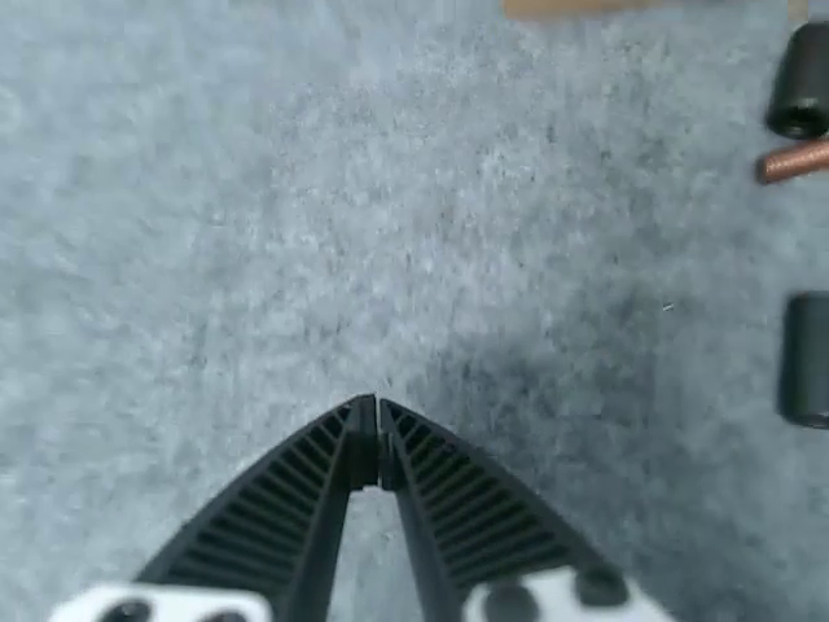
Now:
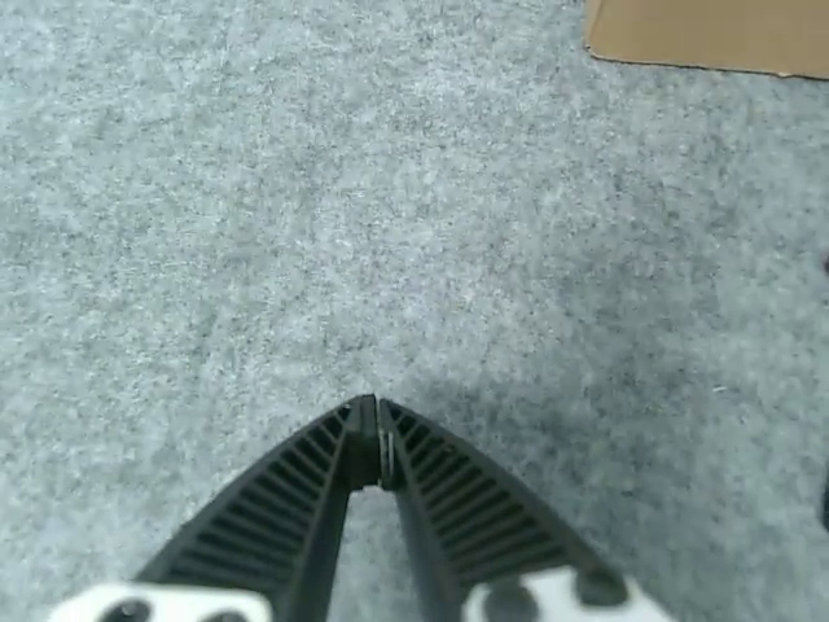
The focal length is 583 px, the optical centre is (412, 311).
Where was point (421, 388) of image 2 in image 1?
[398, 357]
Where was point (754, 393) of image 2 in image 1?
[703, 307]
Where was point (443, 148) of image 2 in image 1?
[385, 135]
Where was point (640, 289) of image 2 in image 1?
[584, 231]
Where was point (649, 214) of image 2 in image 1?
[583, 159]
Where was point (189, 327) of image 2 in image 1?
[185, 339]
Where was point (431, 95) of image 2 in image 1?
[368, 85]
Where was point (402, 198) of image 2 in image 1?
[354, 189]
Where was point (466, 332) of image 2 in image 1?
[431, 299]
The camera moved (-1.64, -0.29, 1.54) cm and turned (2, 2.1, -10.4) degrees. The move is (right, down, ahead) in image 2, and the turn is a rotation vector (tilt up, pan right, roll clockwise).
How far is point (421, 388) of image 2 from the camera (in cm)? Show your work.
Match in image 1: (398, 357)
Lens distortion: small
Without the rotation = (398, 357) rotated by (-2, -2.1, 10.4) degrees = (367, 372)
Parallax in x = 367 - 421 = -54 px
Pixels from centre = 367 - 412 = -45 px
Depth = (focal length * move right - pixels from centre * move ahead) / parallax = (583 * (-1.64) - (-45) * 1.54) / (-54) = (-956.12 - (-69.3)) / (-54) = -886.82 / (-54) = 16.4 cm
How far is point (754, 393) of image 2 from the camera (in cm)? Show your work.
Match in image 1: (703, 307)
Lens distortion: small
Without the rotation = (703, 307) rotated by (-2, -2.1, 10.4) degrees = (672, 377)
Parallax in x = 672 - 754 = -82 px
Pixels from centre = 672 - 412 = 260 px
Depth = (focal length * move right - pixels from centre * move ahead) / parallax = (583 * (-1.64) - 260 * 1.54) / (-82) = (-956.12 - 400.4) / (-82) = -1356.52 / (-82) = 16.5 cm
